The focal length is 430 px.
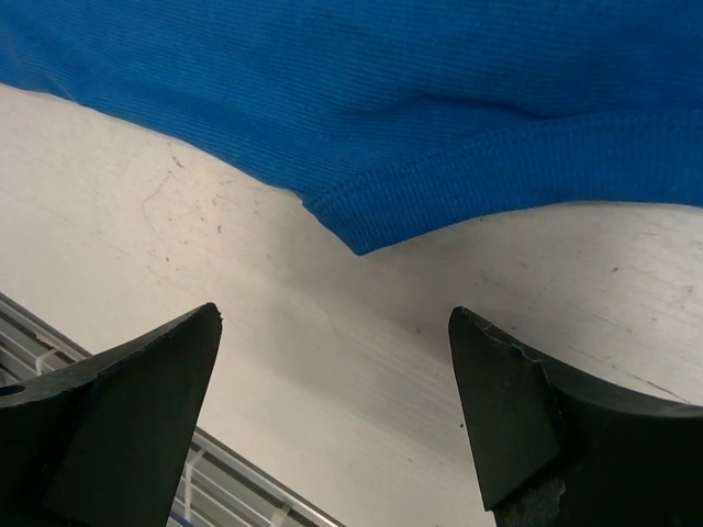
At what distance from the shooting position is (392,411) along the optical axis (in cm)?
18.3

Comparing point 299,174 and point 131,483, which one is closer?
point 131,483

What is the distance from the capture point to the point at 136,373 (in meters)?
0.093

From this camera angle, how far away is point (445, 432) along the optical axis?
0.175 metres

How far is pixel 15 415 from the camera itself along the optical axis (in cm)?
6.0

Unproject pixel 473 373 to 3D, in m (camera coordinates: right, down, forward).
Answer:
(0.035, 0.029, 0.122)

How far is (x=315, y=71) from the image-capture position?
134mm

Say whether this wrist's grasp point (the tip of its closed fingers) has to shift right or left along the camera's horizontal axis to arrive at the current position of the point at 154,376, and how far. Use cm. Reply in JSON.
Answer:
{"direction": "left", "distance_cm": 4.0}

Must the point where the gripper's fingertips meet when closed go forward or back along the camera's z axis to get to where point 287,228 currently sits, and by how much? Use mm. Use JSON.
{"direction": "forward", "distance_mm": 22}

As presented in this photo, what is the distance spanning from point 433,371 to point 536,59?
4.36 inches

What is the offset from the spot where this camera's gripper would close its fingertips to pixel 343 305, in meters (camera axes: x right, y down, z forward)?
(0.003, -0.002, 0.024)

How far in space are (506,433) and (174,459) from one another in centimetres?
8.4

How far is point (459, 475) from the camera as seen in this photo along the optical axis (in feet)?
0.591

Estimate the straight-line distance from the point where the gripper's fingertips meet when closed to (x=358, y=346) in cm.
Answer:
3.3

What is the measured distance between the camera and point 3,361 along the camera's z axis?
351mm

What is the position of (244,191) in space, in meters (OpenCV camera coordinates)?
(-0.044, -0.032, 0.174)

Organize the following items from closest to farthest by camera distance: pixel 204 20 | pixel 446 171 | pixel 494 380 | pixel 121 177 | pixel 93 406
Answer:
pixel 93 406 < pixel 494 380 < pixel 446 171 < pixel 204 20 < pixel 121 177

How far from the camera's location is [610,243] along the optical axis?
0.403 ft

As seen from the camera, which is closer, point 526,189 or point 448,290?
point 526,189

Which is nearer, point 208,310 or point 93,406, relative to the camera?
point 93,406

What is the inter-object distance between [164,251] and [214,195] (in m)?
0.049

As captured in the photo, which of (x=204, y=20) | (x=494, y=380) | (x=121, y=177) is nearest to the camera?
(x=494, y=380)

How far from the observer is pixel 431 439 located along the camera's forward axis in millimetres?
180

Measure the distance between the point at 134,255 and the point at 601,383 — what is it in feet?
0.702

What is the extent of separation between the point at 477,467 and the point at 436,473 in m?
0.074

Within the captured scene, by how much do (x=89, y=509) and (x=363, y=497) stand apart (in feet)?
0.528

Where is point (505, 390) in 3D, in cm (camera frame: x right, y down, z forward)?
(3.5, 2.7, 9.8)
